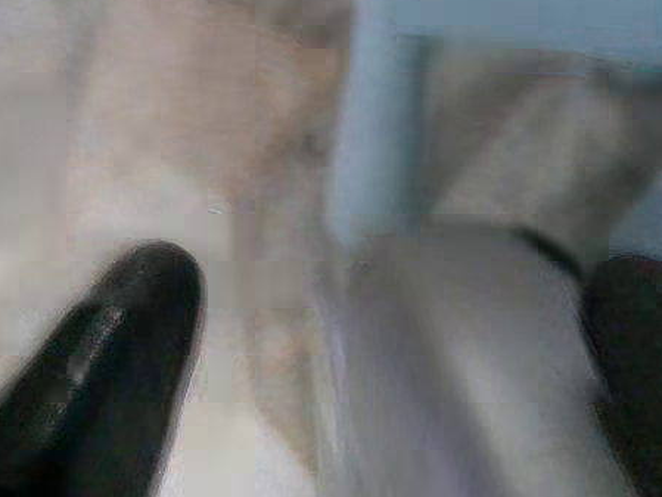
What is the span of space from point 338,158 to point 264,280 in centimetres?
18.2

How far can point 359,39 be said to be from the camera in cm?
33.1

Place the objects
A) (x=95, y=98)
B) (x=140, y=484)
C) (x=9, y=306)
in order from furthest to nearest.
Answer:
(x=95, y=98)
(x=9, y=306)
(x=140, y=484)

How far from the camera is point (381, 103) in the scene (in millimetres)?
370

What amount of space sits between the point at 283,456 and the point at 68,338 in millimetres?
465

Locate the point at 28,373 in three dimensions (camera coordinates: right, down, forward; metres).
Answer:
(-0.032, 0.013, 0.064)

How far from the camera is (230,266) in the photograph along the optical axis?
577 millimetres

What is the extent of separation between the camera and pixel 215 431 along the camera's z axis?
514 mm

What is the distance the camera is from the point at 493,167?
2.071ft

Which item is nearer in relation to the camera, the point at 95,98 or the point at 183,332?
the point at 183,332

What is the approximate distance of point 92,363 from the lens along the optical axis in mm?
65

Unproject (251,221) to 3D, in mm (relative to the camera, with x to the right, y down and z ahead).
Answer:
(-79, -26, 596)

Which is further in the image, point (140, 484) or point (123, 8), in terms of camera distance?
point (123, 8)

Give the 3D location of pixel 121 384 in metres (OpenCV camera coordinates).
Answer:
(-0.024, 0.016, 0.069)

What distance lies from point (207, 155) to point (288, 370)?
249 mm

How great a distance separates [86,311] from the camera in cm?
7.2

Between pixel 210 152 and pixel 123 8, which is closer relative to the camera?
pixel 210 152

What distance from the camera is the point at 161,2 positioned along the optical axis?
75.9 cm

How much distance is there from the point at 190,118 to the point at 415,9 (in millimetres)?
406

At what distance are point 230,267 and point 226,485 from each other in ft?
0.639

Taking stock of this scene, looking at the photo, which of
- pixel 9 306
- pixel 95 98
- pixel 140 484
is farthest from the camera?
pixel 95 98

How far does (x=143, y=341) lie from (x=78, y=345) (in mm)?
10

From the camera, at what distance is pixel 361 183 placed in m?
0.442
